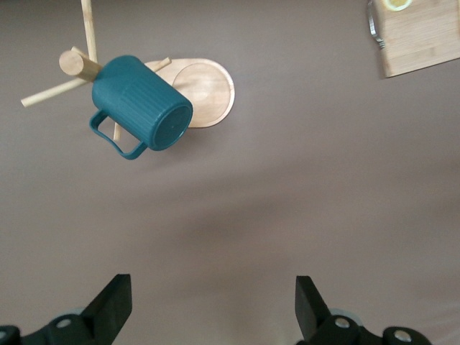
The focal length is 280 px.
Say whether the cup at pixel (x=144, y=111) is left of the gripper.
=> yes
By how much should the gripper move forward to bring its tips level with the cup at pixel (x=144, y=111)?
=> ~159 millimetres
Before grasping, in my camera's picture, do I need to go up or down to point straight at the cup at pixel (x=144, y=111)?
=> up
